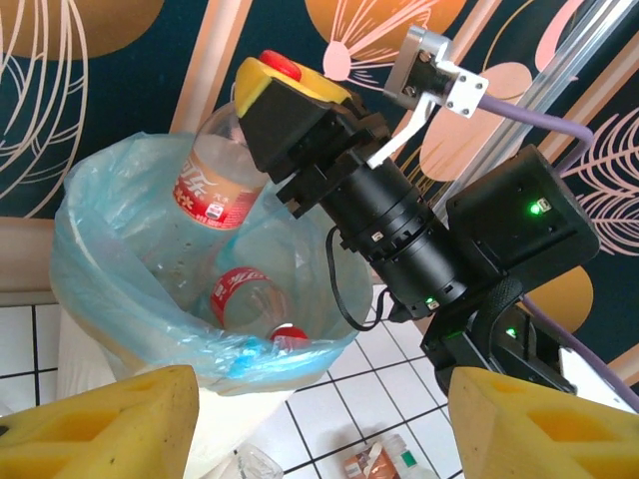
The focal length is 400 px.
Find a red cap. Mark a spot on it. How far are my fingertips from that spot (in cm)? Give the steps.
Where the fingertips would meet: pixel (323, 385), depth ≈ 9.4 cm
Red cap: pixel (276, 60), depth ≈ 25.4 cm
Ahead = object depth - fingertip depth = 25.4 - 9.4 = 16.0 cm
Right of the fingertips ≈ -2.8 cm
Down from the fingertips ≈ -15.1 cm
Distance = √(ahead² + right² + down²) = √(16.0² + (-2.8)² + (-15.1)²) = 22.2 cm
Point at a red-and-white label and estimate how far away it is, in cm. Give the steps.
Pixel: (216, 202)
Edge pixels: (178, 176), (247, 215)
Span in the image = √((247 - 178)² + (215 - 176)²) = 79 px
Actual span ≈ 5.8 cm
Depth = focal length × actual span / span in the image = 400 × 5.8 / 79 = 29.4 cm
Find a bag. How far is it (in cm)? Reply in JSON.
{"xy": [116, 189], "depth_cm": 32.9}
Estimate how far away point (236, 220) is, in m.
0.30
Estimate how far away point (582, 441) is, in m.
0.06
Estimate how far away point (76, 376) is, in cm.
31.8
